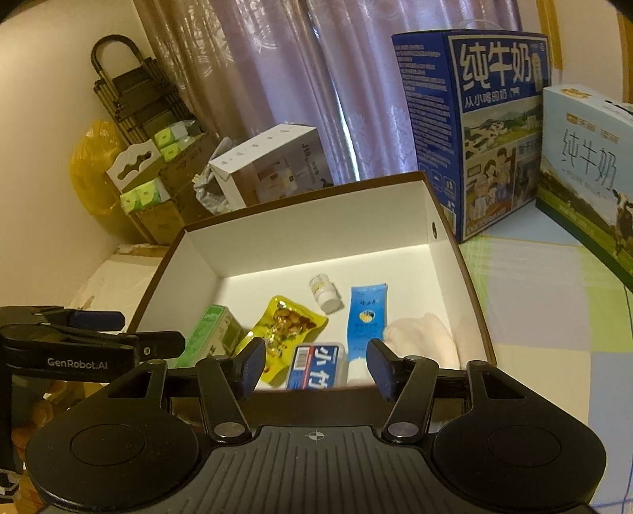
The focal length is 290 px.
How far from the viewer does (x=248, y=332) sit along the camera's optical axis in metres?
0.382

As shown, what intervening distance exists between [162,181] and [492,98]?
1058mm

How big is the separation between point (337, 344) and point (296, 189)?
12.87 inches

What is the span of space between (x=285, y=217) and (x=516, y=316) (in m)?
0.311

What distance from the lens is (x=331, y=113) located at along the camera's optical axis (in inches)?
49.19

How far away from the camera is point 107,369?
0.121 m

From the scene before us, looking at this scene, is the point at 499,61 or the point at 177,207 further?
the point at 177,207

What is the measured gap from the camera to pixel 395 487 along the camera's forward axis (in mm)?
41

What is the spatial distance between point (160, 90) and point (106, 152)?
2.109ft

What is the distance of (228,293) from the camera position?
44.8cm

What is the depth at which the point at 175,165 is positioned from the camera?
1011 millimetres

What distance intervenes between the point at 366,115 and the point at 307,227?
3.619 ft

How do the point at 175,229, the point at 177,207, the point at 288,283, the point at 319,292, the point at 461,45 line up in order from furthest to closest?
1. the point at 175,229
2. the point at 177,207
3. the point at 288,283
4. the point at 319,292
5. the point at 461,45

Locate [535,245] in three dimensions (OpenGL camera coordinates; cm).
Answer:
(30.8, 4.0, -33.4)

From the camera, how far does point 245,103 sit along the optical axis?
1.388 metres

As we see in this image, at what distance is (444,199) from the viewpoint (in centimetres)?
35.8

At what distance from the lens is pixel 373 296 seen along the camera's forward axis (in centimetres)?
35.9

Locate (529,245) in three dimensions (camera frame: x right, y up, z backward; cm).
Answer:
(30.0, 4.0, -33.8)

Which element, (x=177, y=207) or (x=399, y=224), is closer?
(x=399, y=224)

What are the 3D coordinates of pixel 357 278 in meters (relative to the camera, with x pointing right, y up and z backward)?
(0.054, -0.006, -0.392)

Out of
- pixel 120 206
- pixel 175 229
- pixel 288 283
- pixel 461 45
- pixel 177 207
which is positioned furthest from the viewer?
pixel 120 206

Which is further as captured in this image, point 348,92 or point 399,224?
point 348,92

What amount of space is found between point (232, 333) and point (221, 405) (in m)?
0.303
